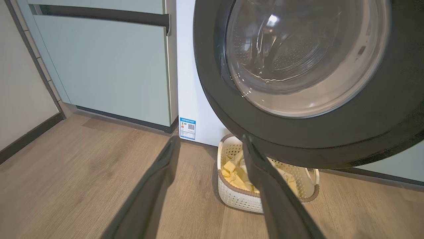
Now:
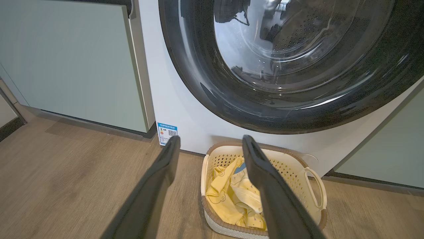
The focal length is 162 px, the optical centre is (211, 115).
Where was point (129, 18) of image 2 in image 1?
[167, 36]
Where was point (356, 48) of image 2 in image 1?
[335, 57]
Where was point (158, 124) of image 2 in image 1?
[180, 118]
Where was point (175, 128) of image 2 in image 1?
[194, 122]
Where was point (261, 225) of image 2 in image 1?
hidden
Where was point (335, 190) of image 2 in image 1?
[331, 180]
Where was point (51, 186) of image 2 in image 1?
[91, 167]
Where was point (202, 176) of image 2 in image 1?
[218, 155]
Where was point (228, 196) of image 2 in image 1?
[238, 176]
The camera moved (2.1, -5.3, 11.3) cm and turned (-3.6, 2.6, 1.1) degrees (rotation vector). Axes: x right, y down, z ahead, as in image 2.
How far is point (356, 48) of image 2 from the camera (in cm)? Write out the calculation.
Match in image 1: (335, 57)
Lens distortion: too large to triangulate
Depth by eye ≈ 29.4 cm
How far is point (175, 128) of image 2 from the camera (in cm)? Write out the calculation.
Match in image 1: (194, 122)
Lens distortion: small
Without the rotation = (194, 122) rotated by (3.6, -2.6, -1.1) degrees = (187, 112)
Parallax in y = 112 - 128 = -16 px
Pixels from centre = 112 - 115 = -3 px
Depth = (focal length × move down - pixels from centre × move ahead) / parallax = (162 × (-5.3) - (-3) × 11.3) / (-16) = (-858.6 - (-33.9)) / (-16) = -824.7 / (-16) = 51.5 cm
